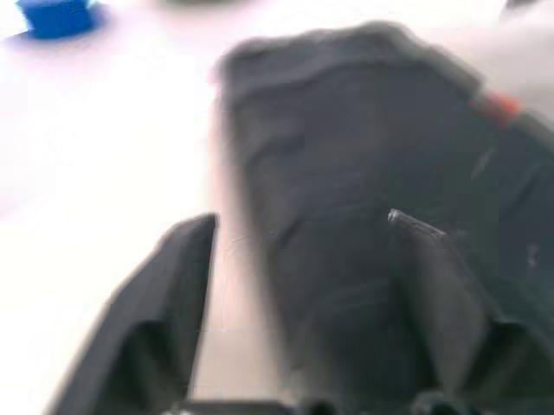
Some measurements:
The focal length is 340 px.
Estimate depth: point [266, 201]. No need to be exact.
16 cm, roughly.
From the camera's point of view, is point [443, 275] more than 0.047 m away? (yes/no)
yes
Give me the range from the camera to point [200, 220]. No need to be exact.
Close to 10 cm.
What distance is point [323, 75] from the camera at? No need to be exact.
Looks like 22 cm.
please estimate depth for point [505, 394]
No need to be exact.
I'd say 7 cm.
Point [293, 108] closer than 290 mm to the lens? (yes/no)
yes
